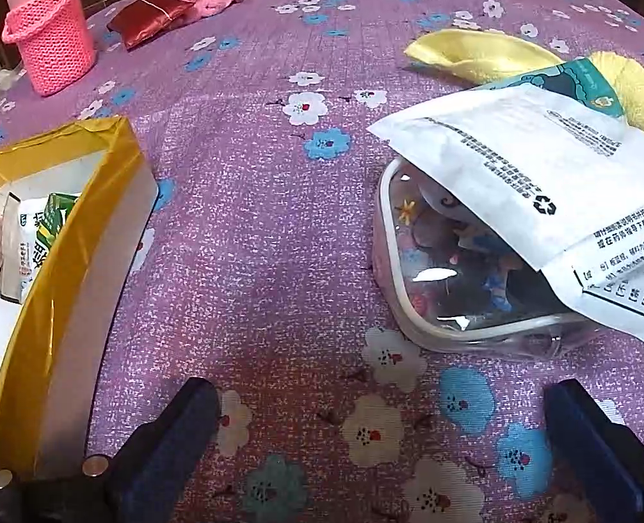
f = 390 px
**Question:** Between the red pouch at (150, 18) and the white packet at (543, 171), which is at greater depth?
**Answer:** I'd go with the red pouch.

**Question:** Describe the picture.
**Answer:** A gripper's two dark fingers reach over a purple flowered cloth holding a yellow-edged box, a clear case with a white packet on top, and some pink, red and yellow items.

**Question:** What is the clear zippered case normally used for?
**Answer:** It is used for storing and carrying small items.

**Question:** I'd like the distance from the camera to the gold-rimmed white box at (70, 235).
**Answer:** About 11.0 centimetres from the camera.

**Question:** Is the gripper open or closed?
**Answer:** The gripper is open.

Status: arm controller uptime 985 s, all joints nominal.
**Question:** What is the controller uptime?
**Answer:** 985 s

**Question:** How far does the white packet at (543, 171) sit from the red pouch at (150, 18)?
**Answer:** Just about 42.6 centimetres.

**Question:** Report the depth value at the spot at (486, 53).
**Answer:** It's 18.0 centimetres away.

